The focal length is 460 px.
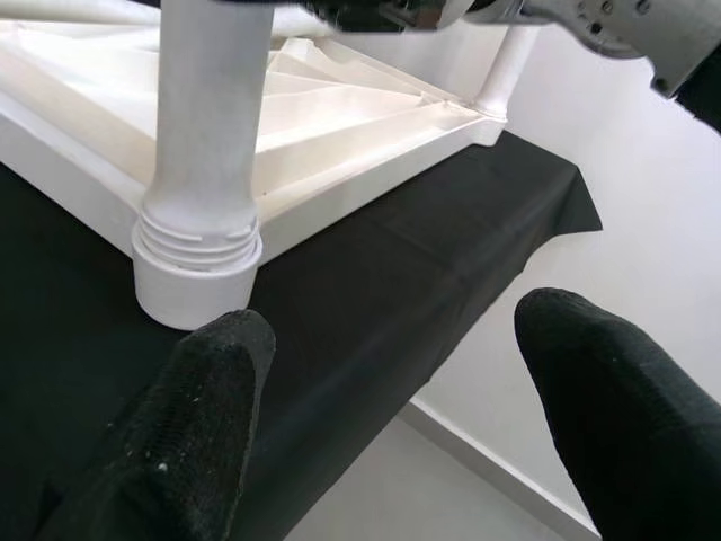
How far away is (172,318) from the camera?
227 mm

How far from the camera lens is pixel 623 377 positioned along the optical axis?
67 millimetres

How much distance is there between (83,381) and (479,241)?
1.053 feet

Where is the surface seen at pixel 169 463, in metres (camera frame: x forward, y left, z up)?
(0.058, 0.024, -0.025)

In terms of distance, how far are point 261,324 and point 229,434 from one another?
0.03m

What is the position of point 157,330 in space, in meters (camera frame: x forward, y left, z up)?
(0.229, 0.102, -0.031)

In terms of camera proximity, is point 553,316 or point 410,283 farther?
point 410,283

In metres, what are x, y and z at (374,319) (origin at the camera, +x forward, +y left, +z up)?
(0.297, -0.008, -0.032)

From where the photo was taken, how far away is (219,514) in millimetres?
66

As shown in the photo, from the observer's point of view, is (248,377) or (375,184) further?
(375,184)

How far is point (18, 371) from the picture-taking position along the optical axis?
19.7cm

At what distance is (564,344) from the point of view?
79 mm

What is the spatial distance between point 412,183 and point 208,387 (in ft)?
1.38

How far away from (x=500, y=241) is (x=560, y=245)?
36.2 cm

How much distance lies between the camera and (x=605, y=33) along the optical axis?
189 millimetres

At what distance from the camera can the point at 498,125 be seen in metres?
0.56

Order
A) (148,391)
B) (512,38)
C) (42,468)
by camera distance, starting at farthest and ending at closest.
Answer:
(512,38) > (42,468) > (148,391)

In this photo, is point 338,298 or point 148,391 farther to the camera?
point 338,298

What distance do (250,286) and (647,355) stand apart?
0.21 metres

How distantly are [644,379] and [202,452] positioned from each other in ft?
0.21

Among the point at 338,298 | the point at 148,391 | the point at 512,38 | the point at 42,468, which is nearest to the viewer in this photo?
the point at 148,391

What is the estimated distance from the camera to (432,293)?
0.34m

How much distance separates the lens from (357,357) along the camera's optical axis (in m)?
0.27
